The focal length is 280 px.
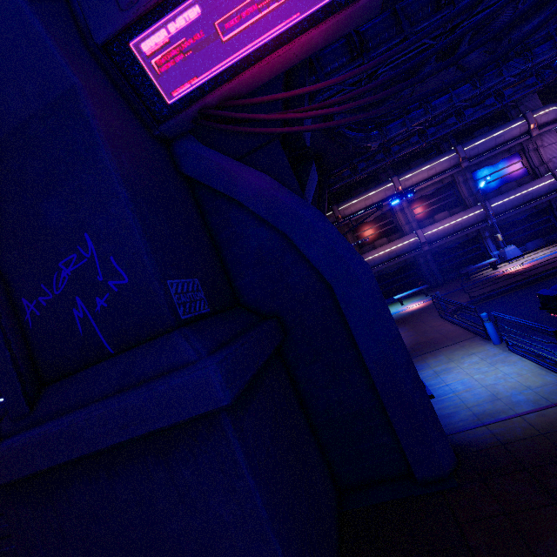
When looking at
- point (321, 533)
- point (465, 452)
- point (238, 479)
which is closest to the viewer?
point (238, 479)

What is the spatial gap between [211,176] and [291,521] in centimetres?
603

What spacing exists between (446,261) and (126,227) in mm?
24407

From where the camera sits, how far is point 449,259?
73.9ft

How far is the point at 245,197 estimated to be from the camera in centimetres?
579

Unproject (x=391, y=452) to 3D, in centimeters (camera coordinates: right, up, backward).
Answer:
(228, -352, -564)

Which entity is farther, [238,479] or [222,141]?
[222,141]

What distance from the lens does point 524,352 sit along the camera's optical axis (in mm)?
8094

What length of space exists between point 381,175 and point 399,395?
70.4 feet

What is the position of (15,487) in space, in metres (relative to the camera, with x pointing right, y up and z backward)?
(-3.75, -2.98, -3.97)

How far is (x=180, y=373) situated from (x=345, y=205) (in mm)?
21977

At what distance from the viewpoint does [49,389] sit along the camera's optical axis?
4219 mm

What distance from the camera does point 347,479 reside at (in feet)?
19.2

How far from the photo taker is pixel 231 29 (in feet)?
15.7

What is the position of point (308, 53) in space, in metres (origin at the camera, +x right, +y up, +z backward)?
(0.57, 4.28, -5.30)

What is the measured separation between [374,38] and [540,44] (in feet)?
44.5

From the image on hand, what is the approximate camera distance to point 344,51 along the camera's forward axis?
26.7 feet

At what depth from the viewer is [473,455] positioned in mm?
5402

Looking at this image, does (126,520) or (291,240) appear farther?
(291,240)

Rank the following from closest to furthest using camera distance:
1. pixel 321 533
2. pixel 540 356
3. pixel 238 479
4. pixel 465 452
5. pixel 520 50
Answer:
1. pixel 238 479
2. pixel 321 533
3. pixel 465 452
4. pixel 540 356
5. pixel 520 50

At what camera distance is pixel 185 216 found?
18.0 feet

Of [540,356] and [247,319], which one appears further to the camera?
[540,356]

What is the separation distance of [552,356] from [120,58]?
40.4 feet
